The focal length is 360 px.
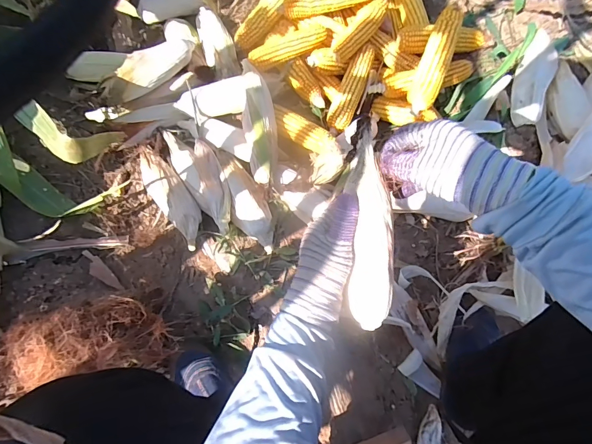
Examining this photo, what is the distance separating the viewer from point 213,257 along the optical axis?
0.70 m

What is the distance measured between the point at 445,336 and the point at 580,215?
456mm

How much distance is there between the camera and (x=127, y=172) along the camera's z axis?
75.2 centimetres

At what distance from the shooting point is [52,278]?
65.8 cm

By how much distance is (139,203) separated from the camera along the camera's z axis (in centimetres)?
73.3

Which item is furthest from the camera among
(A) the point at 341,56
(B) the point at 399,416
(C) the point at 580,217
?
(A) the point at 341,56

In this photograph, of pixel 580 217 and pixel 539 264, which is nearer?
pixel 580 217

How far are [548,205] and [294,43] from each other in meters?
0.60

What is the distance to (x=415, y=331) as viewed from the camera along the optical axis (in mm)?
651

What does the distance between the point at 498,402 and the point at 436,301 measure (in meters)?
0.24

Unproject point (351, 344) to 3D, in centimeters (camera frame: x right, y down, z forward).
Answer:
(10.2, 22.7, 65.9)

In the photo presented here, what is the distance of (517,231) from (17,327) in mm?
667

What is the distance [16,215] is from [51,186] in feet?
0.27

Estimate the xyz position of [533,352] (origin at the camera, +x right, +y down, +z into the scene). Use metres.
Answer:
(0.265, 0.146, 0.397)

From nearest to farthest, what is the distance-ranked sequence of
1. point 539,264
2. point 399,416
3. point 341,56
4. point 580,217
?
point 580,217 < point 539,264 < point 399,416 < point 341,56

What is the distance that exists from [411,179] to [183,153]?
1.714ft

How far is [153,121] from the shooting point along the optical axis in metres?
0.74

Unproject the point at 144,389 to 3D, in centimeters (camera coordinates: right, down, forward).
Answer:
(-13.4, 14.9, 31.6)

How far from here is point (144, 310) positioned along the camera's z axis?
0.59 meters

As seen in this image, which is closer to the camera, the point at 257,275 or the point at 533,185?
the point at 533,185

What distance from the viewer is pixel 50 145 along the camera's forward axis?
54.8cm

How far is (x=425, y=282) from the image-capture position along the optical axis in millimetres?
683

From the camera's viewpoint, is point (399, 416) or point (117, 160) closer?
point (399, 416)
